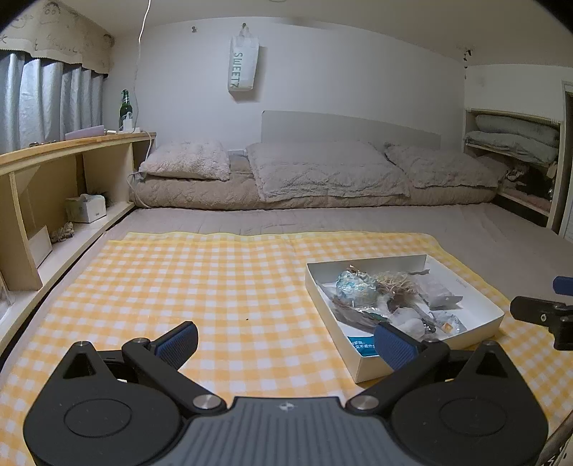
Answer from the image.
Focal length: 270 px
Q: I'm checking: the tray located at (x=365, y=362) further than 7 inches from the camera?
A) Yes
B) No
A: A
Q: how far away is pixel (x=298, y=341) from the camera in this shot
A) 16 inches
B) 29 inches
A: A
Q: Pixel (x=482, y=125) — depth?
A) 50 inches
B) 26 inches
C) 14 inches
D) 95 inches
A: A
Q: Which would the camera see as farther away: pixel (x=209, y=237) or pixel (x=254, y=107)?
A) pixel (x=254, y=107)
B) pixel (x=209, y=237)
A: A
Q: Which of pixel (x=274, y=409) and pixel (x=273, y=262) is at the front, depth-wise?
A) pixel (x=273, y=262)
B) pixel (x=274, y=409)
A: B
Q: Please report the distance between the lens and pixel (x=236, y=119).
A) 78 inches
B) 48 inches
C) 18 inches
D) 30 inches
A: B
